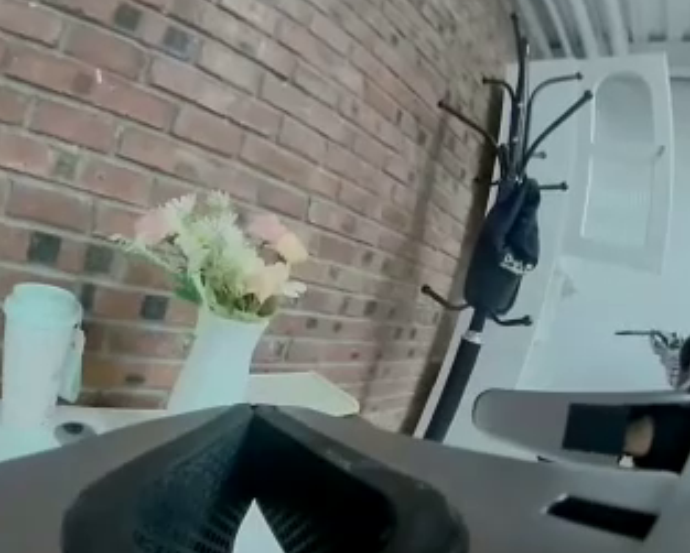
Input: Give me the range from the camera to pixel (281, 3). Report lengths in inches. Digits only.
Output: 19.1
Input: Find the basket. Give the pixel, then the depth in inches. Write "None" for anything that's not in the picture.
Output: None
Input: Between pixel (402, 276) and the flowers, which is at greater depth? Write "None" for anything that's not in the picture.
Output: pixel (402, 276)
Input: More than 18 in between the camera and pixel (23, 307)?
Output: No
